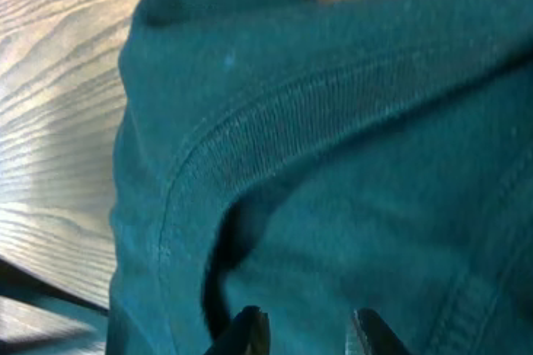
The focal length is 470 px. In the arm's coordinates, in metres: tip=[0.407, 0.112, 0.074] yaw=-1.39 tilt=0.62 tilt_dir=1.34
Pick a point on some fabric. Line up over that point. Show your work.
Fabric: pixel (431, 154)
Where the gripper would land: (423, 235)
Offset right in the picture ≈ 0.001 m
Offset up in the picture ≈ 0.026 m
Picture right, in the arm's axes = (cos(yaw), sin(yaw)) = (cos(-1.39), sin(-1.39)) = (0.180, -0.984)
Picture up, in the arm's axes = (-sin(yaw), cos(yaw)) = (0.984, 0.180)
Move = offset right · picture right + offset up · picture up = 0.001 · (0.180, -0.984) + 0.026 · (0.984, 0.180) = (0.026, 0.004) m
Target = tip + move = (0.407, 0.112) + (0.026, 0.004) = (0.433, 0.116) m
Distance to move = √(0.026² + 0.004²) = 0.026 m
Lined up before the move (within 0.02 m)? 0.026 ≥ 0.02, so no
